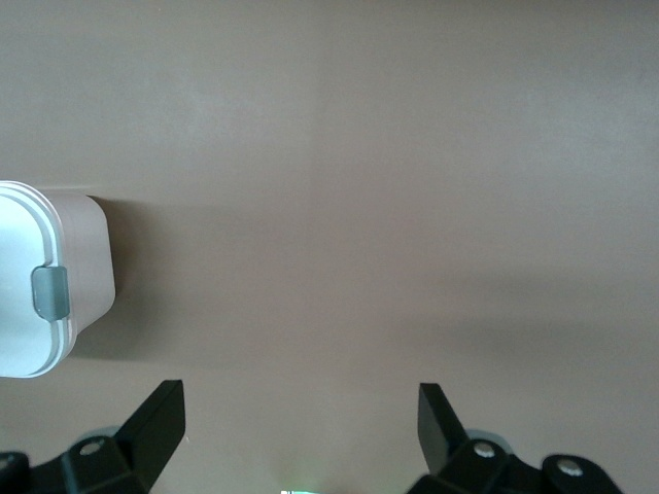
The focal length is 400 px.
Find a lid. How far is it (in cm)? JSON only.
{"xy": [35, 326], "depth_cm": 48.0}
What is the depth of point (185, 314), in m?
0.630
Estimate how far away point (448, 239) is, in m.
0.582
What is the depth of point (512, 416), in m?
0.627
